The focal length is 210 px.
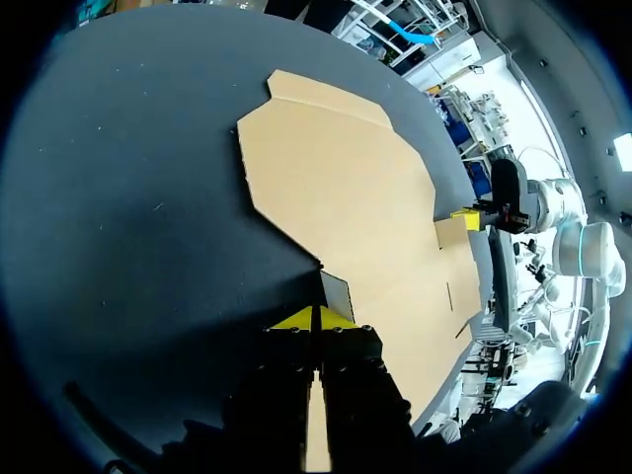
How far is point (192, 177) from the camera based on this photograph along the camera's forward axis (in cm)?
9.9

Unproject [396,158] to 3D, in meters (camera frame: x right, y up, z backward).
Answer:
(0.096, 0.089, -0.230)

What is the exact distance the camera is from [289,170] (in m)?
0.14

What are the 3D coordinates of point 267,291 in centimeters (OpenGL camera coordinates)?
(-2.8, -3.3, -10.9)

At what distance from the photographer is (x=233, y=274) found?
0.10 m

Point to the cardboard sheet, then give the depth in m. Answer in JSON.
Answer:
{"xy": [346, 188], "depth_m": 0.162}

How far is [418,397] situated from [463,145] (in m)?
4.62

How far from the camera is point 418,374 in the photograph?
164 mm

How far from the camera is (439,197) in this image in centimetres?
29.2

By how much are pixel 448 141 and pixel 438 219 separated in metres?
0.42

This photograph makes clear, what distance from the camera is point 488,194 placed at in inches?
123.34

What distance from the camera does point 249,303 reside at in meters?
0.10

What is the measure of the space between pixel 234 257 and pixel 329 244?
6.2 centimetres

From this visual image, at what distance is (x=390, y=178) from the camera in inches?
8.17

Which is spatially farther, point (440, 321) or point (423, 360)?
point (440, 321)

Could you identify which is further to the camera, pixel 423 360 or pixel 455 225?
pixel 455 225

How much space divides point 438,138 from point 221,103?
0.50 meters

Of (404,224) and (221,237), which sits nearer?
(221,237)
